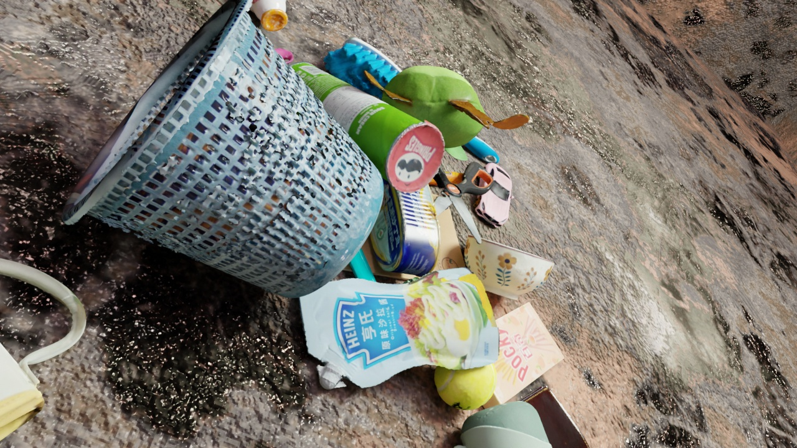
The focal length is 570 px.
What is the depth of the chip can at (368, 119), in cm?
62.3
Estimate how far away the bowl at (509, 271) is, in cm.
72.7
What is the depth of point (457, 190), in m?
0.751
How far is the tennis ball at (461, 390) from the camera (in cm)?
59.7
